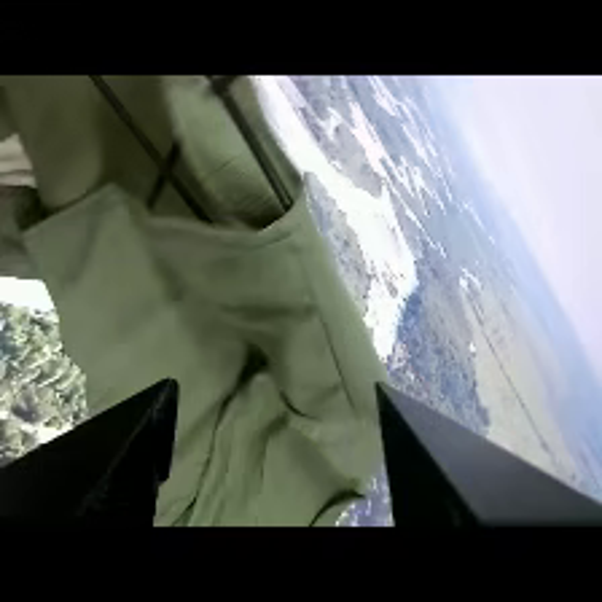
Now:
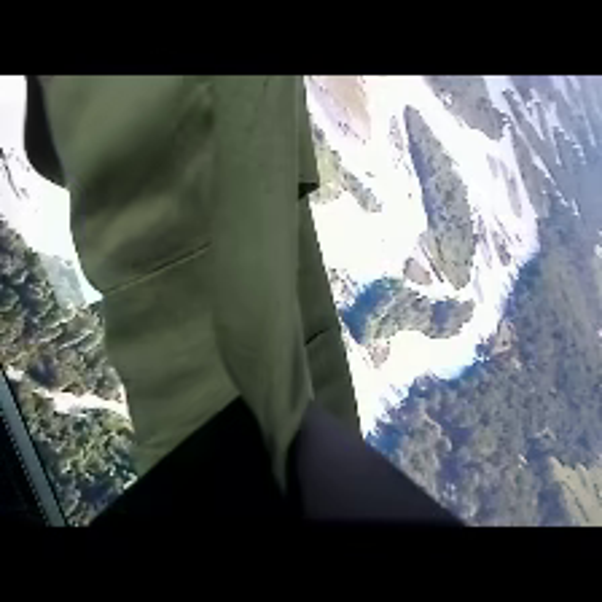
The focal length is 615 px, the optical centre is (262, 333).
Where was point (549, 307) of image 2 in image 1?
[431, 329]
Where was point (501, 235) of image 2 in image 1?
[388, 274]
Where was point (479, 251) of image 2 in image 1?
[373, 287]
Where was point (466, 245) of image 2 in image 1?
[362, 283]
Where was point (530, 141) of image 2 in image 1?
[403, 198]
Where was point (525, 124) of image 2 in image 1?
[398, 185]
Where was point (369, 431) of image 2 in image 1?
hidden
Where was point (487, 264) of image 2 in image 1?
[380, 298]
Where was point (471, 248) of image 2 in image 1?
[367, 285]
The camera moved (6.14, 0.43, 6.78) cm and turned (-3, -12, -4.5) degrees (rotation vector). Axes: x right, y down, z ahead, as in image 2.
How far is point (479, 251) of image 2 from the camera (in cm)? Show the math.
Match in image 1: (373, 287)
Lens distortion: small
With the camera's turn undone = (373, 287) rotated by (3, 12, 4.5) degrees = (519, 265)
Parallax in x = 519 − 479 = 40 px
Pixels from centre = 519 − 262 = 257 px
Depth = (focal length × move right − pixels from centre × move ahead) ÷ parallax = (615 × 6.14 − 257 × 6.78) ÷ 40 = (3776.1 − 1742.46) ÷ 40 = 2033.64 ÷ 40 = 50.8 cm
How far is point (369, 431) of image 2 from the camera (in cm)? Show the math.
Match in image 1: hidden, so can't triangulate
Estimated depth ≈ 49.1 cm
